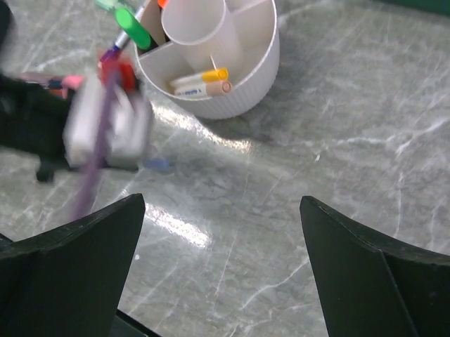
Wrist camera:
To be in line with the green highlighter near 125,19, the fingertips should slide 9.0 centimetres to the left.
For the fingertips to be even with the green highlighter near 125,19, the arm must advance 17.7 centimetres.
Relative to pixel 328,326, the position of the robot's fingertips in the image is higher.
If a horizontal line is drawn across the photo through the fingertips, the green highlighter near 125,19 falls above it.
